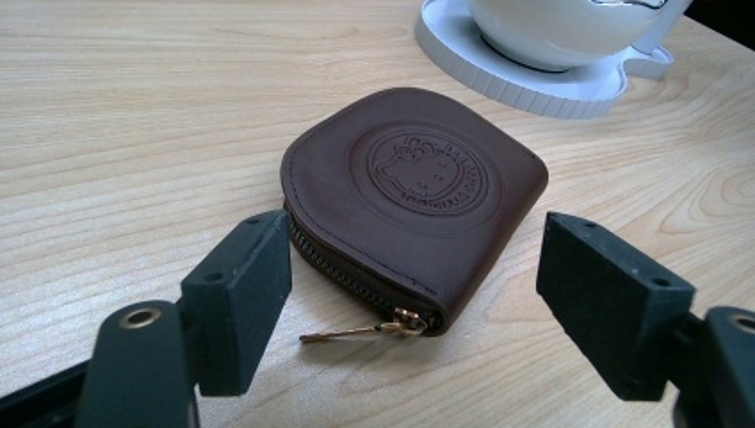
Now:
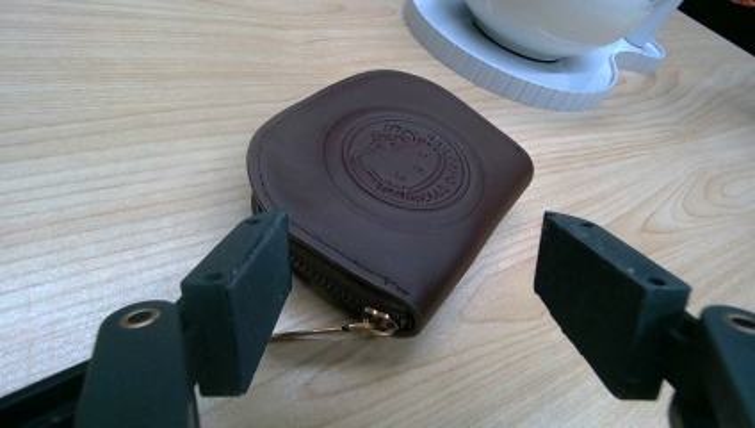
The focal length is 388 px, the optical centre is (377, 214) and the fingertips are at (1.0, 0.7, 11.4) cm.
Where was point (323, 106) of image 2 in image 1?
[346, 123]
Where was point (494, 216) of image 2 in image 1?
[512, 221]
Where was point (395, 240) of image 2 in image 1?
[421, 244]
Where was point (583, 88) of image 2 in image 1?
[592, 96]
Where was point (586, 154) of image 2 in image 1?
[599, 159]
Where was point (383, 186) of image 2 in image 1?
[407, 195]
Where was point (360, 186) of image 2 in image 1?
[385, 195]
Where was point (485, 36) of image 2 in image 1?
[494, 51]
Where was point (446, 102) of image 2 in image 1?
[461, 115]
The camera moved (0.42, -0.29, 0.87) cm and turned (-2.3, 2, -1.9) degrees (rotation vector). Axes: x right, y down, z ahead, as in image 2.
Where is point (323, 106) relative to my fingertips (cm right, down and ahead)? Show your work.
In image 1: (346, 123)
Lens distortion: small, but the parallax is too slight for a reliable depth
Depth ~ 15.0 cm
Right of the camera = (x - centre x) * depth / focal length = (323 - 377) * 15.0 / 388 = -2.1 cm
Down from the camera = (y - centre y) * depth / focal length = (106 - 214) * 15.0 / 388 = -4.2 cm
Offset = (right, down, depth) - fingertips = (-2.1, -4.2, 15.0) - (1.0, 0.7, 11.4) = (-3.1, -4.9, 3.6) cm
Between the fingers? no
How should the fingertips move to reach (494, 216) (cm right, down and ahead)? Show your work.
In image 1: (512, 221)
Lens distortion: small
Corrected for the turn = (512, 221) rotated by (2.3, -2, 1.9) degrees = (497, 210)
Disparity in y = 210 - 216 = -6 px, too small to triangulate
Depth ~ 14.3 cm
Right of the camera = (x - centre x) * depth / focal length = (494 - 377) * 14.3 / 388 = 4.3 cm
Down from the camera = (y - centre y) * depth / focal length = (216 - 214) * 14.3 / 388 = 0.1 cm
Offset = (right, down, depth) - fingertips = (4.3, 0.1, 14.3) - (1.0, 0.7, 11.4) = (3.3, -0.6, 2.9) cm
Between the fingers? no
